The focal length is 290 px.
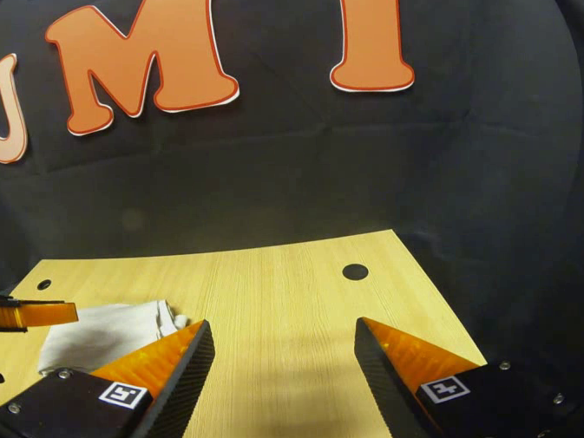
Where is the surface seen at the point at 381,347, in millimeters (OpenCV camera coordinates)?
(43, 69, 115)

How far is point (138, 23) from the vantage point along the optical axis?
11.89 inches

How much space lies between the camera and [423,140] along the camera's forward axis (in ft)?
1.698

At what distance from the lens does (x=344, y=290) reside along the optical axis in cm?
53.3

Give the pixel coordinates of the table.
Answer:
(275, 294)

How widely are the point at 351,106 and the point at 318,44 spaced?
0.141m

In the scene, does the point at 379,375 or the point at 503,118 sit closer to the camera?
the point at 379,375

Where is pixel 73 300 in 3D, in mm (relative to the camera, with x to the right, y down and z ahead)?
(-594, 267, 561)

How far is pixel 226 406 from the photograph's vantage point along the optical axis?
32.4 centimetres

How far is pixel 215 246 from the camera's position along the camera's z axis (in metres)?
0.662

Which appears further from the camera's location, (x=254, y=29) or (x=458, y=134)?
(x=458, y=134)

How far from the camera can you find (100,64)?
0.337 m

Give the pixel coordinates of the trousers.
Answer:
(101,333)

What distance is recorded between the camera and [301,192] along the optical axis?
0.580m

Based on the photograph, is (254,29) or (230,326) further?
(230,326)

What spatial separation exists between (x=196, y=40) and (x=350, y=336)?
0.619m

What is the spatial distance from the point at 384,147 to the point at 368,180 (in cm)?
9.0

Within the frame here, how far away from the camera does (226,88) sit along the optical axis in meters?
0.415

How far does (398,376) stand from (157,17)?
22.09 inches
